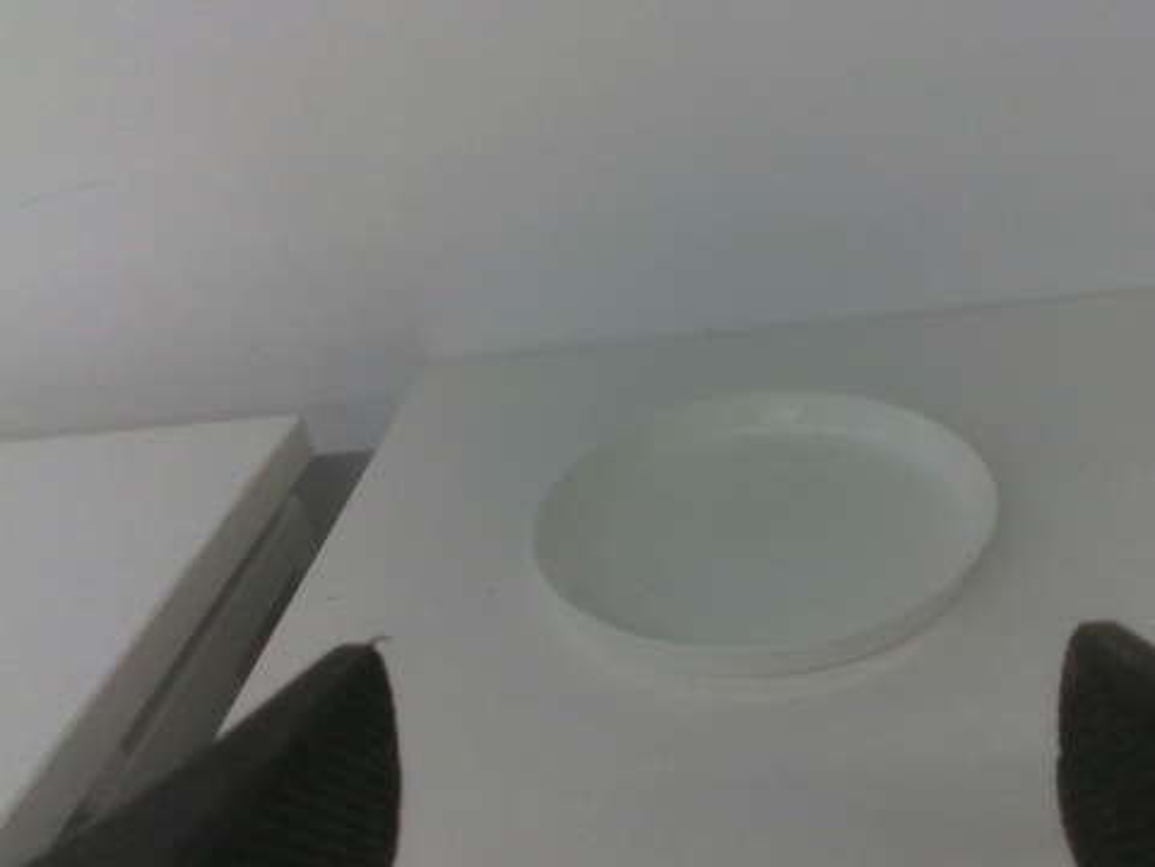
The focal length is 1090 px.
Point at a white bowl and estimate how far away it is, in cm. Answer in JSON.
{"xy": [766, 523], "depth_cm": 45.2}
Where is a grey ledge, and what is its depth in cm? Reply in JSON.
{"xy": [92, 555], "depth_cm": 50.1}
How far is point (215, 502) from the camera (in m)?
0.53
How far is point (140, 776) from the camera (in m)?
0.42
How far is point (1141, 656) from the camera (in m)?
0.11
